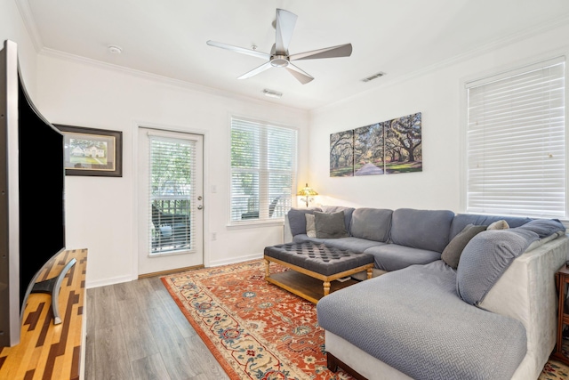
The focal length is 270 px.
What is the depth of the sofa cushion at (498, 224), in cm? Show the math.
Opposite edges: (487, 227), (509, 226)
Physical size ~ 19.3 cm
Size in pixels = sqrt((509 - 487)**2 + (227 - 226)**2) = 22 px
Distance from the camera = focal length * physical size / size in pixels = 270 * 19.3 / 22 = 236.9 cm
